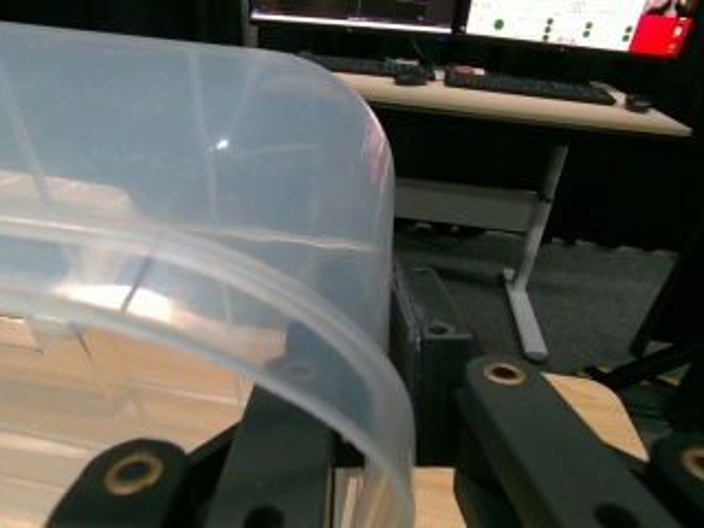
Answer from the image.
### Find the distance between the surface at <676, 102> and the camera.
6.2 ft.

### the surface at <496, 309> vs the surface at <513, 256>, which is further away
That would be the surface at <513, 256>.

### From where this photo was taken, how far away is the surface at <667, 271>?
Close to 6.8 ft.

### From the camera's point of view, is the surface at <619, 410> or the surface at <526, 45> farther away?
The surface at <526, 45> is further.

